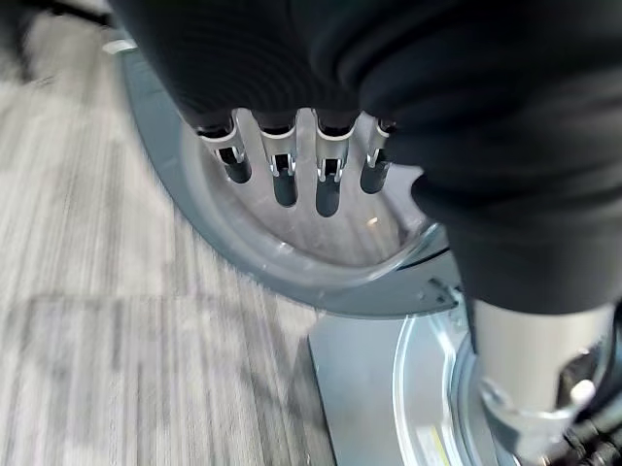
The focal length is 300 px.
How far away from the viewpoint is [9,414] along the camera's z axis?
13.97 inches

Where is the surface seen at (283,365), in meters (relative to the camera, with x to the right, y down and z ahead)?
(-0.066, 0.220, 0.585)

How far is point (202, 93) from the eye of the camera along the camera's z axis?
0.09 metres

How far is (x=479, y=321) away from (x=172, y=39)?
0.336ft

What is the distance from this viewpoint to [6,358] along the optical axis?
37.7 centimetres

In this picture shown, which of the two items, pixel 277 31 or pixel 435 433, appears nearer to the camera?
pixel 277 31

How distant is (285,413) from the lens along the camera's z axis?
541mm

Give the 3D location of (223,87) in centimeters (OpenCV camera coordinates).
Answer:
(-2.6, -4.5, 8.4)

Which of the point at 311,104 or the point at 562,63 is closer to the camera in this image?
the point at 562,63

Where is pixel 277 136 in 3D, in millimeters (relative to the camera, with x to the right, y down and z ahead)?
(-19, -55, 147)

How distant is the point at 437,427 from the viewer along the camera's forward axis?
0.36 meters

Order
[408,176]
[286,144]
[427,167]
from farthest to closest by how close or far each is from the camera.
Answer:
[408,176] → [286,144] → [427,167]

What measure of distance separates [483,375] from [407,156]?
0.228ft

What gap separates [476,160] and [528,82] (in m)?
0.01

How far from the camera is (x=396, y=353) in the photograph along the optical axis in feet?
1.39

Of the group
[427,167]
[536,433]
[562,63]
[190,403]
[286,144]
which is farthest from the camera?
[190,403]

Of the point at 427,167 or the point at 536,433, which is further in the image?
the point at 536,433

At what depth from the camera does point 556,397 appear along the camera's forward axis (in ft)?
0.26

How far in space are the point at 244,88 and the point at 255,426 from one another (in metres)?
0.54

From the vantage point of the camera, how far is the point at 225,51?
0.234 feet

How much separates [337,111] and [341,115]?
0.042ft

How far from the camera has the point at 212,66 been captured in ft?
0.25
